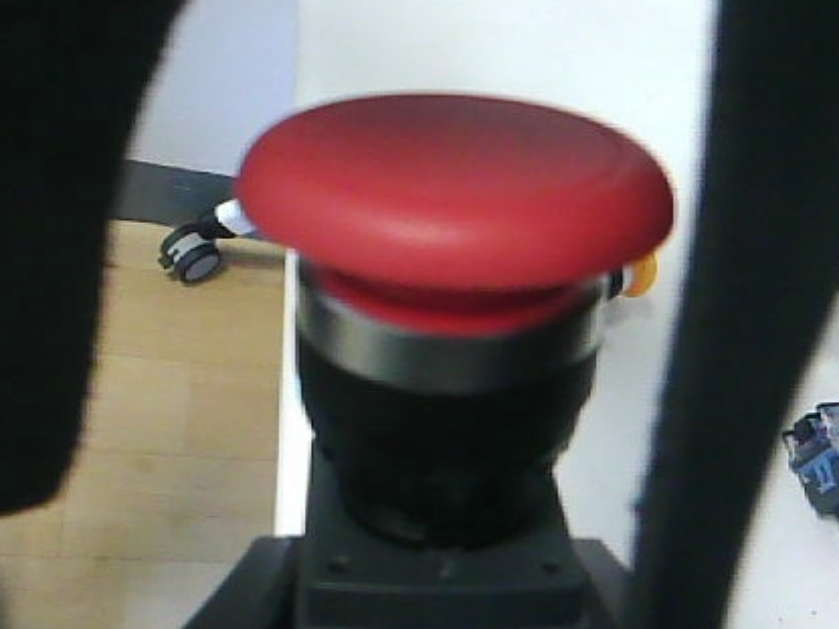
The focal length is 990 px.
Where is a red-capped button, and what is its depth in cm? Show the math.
Pixel: (429, 193)
Endpoints: (239, 199), (672, 199)
Size in pixels = 672 - 239 = 433 px
Real size ≈ 3.8 cm
Depth = focal length · real size / size in pixels = 990 · 3.8 / 433 = 8.7 cm
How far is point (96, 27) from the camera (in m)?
0.077
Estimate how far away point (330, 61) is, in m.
0.471
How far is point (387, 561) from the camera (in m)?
0.101
